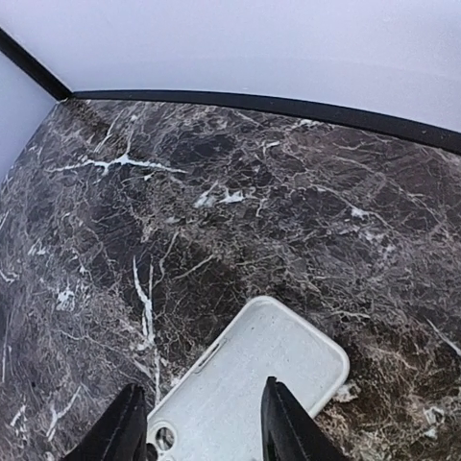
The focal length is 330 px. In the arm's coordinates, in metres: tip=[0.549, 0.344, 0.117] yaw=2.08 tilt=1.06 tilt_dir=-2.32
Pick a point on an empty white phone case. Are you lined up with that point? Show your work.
Empty white phone case: at (252, 385)
Going straight down, the gripper lands at: (286, 399)
Offset right in the image ≈ -0.020 m
Offset up in the image ≈ 0.010 m
Image right, in the arm's axes = (cos(yaw), sin(yaw)) = (cos(2.08), sin(2.08)) = (-0.487, 0.873)
Image up, in the arm's axes = (-sin(yaw), cos(yaw)) = (-0.873, -0.487)
Move = offset right × image right + offset up × image up = -0.020 × (-0.487, 0.873) + 0.010 × (-0.873, -0.487) = (0.001, -0.022) m
Target = tip + move = (0.549, 0.344) + (0.001, -0.022) = (0.550, 0.322) m
Length of the move = √(0.001² + (-0.022)²) = 0.022 m
Lined up (within 0.02 m)? 0.022 ≥ 0.02, so no
